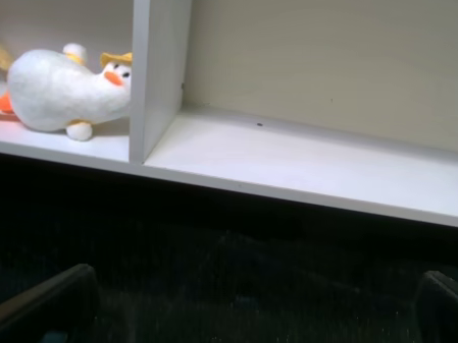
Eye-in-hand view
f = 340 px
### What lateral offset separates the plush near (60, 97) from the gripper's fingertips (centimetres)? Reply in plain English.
The off-center distance of the plush near (60, 97) from the gripper centerline is 18.0 centimetres to the left.

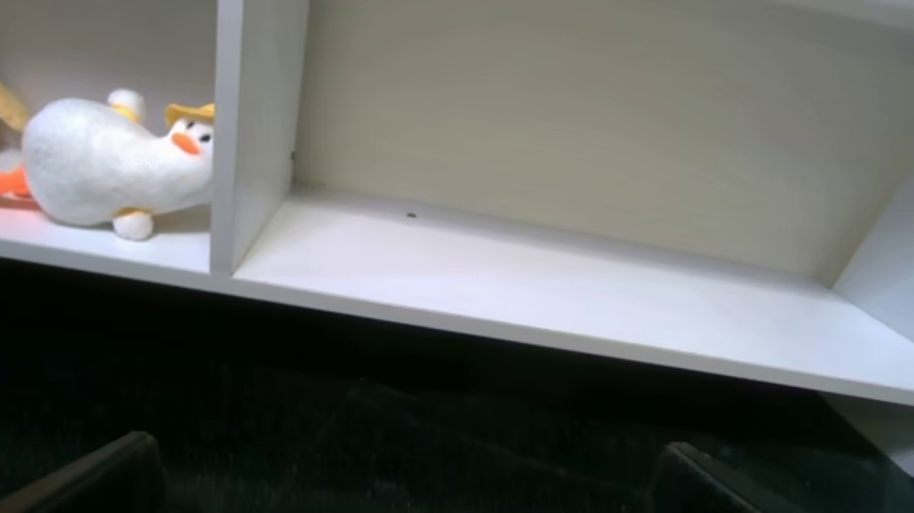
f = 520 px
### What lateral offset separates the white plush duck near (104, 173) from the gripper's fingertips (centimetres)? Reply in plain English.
The off-center distance of the white plush duck near (104, 173) from the gripper centerline is 18.0 centimetres to the left.

